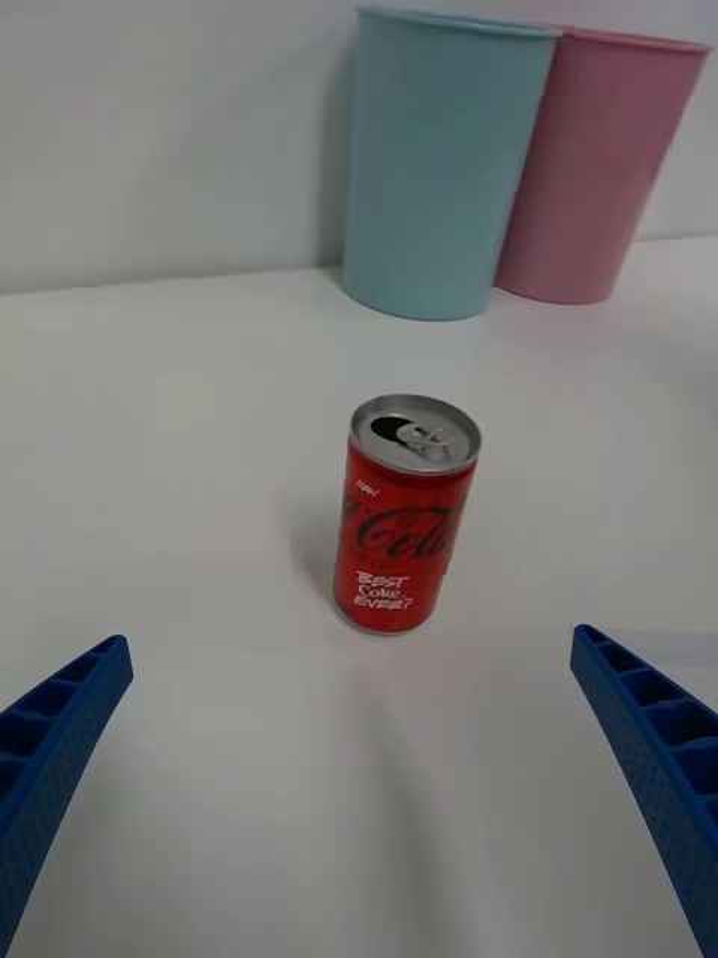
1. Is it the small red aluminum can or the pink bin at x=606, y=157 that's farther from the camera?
pink bin
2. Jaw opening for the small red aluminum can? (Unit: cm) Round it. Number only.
5
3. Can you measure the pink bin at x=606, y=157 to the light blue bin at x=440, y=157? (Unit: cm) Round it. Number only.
17
